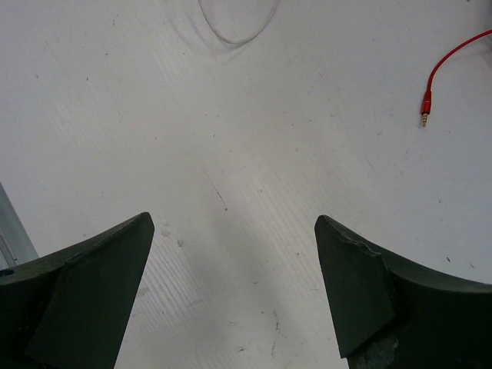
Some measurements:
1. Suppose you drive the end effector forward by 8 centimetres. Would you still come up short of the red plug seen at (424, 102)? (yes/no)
Yes.
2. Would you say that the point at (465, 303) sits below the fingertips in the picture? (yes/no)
Yes.
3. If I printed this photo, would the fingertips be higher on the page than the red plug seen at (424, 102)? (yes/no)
No.
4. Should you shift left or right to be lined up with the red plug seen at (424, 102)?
Right, judging by the image.
